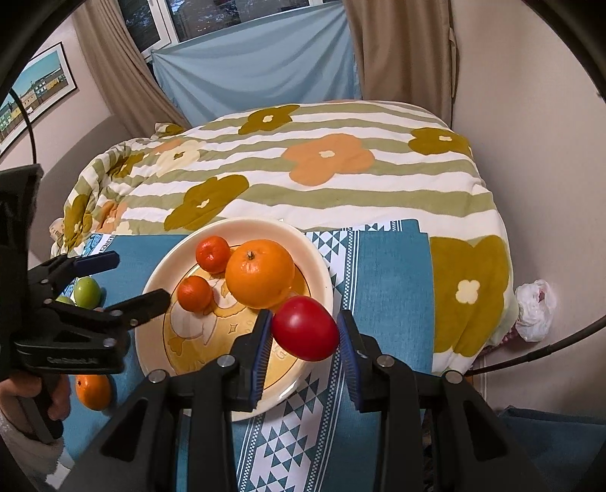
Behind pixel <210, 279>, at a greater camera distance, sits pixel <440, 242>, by seventeen centimetres.
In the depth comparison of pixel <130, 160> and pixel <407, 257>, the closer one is pixel <407, 257>.
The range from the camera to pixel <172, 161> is eighty-seven centimetres.
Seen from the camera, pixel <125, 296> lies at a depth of twenty-six centimetres.
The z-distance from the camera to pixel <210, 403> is five centimetres.
